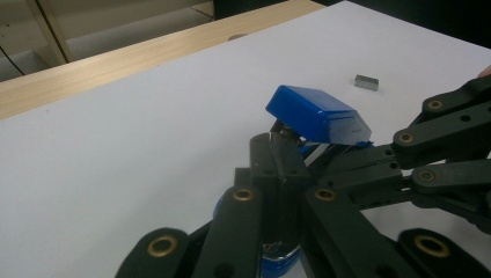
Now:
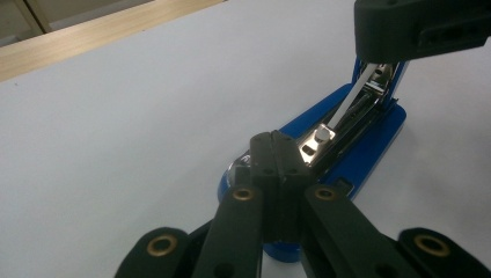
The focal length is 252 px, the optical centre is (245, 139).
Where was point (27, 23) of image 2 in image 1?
[45, 40]
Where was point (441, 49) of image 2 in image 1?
moved
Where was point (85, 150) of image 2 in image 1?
[103, 171]
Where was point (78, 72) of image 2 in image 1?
[99, 101]
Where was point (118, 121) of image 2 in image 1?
[132, 147]
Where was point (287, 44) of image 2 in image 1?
[282, 83]
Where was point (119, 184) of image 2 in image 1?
[131, 203]
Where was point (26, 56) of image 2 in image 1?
[53, 82]
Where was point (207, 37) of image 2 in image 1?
[213, 74]
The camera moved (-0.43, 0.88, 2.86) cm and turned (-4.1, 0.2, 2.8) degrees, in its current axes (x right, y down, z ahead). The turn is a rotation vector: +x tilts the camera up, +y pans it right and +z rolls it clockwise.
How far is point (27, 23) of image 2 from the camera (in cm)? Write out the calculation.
In image 1: (45, 40)
Lens distortion: small
With the camera's turn undone = (45, 40) rotated by (4.1, -0.2, -2.8) degrees = (32, 29)
Disparity in y = 29 - 23 = 6 px, too small to triangulate
Estimated depth ≈ 101.1 cm
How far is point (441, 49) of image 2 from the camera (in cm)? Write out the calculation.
In image 1: it moved, so can't triangulate
Estimated depth ≈ 8.2 cm
